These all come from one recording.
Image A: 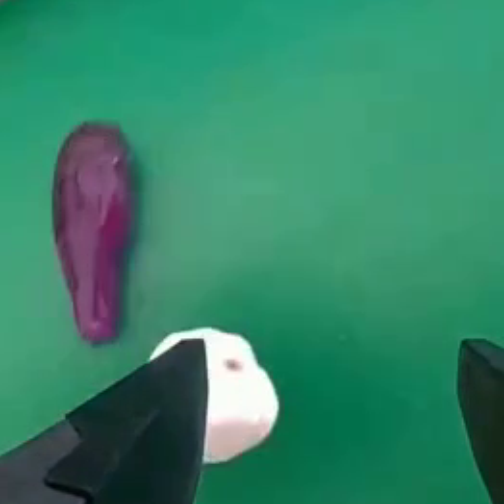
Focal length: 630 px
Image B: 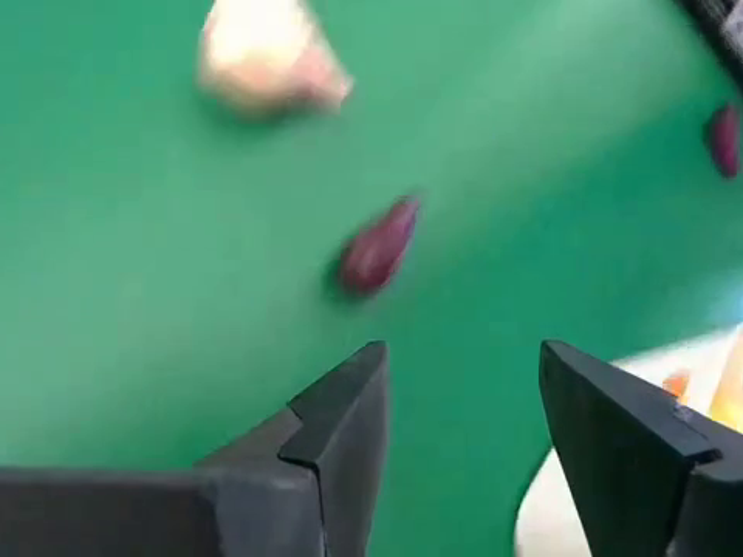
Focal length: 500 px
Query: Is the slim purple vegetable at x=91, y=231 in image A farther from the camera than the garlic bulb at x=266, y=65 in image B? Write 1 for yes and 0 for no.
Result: 0
